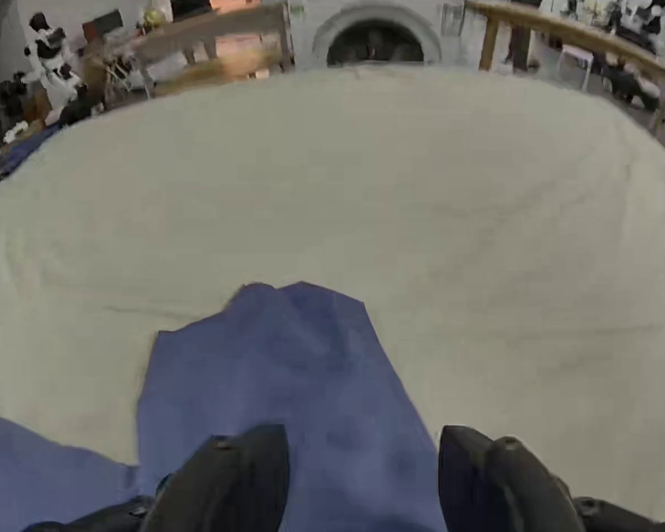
* **distance between the point at (613, 249) and the sleeve at (303, 355):** 0.31m
* **farthest of the sleeve at (303, 355) and the point at (282, 45):** the point at (282, 45)
* **distance from the point at (282, 45) to the point at (333, 140):** 1.19m
* **the point at (115, 139) to the point at (440, 409) dist:** 0.74m
* **the point at (514, 134) → the point at (152, 397) length:** 0.52m
* **the point at (514, 134) depth beyond the point at (152, 397):** 0.20m
